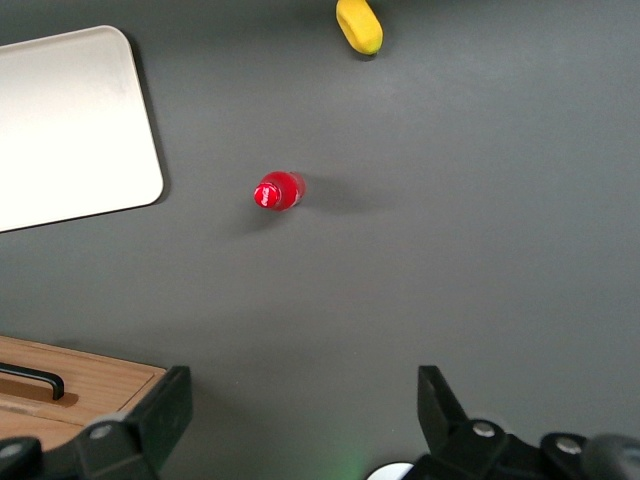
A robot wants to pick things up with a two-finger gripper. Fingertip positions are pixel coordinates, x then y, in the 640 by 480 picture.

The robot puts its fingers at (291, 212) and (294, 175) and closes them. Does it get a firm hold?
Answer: No

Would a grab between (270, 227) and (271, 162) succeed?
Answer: Yes

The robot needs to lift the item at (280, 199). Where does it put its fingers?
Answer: [[268, 170], [284, 217]]

